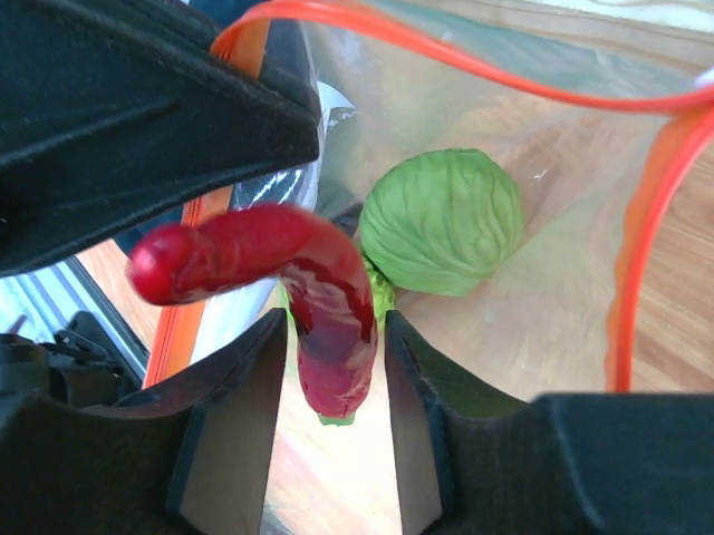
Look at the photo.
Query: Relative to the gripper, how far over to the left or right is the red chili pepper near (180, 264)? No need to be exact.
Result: 2 centimetres to the left.
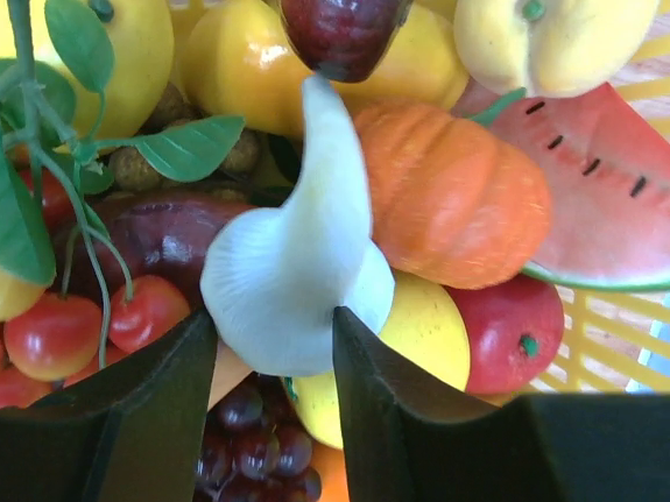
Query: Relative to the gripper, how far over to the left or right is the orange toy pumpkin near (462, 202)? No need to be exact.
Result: 6 centimetres to the right.
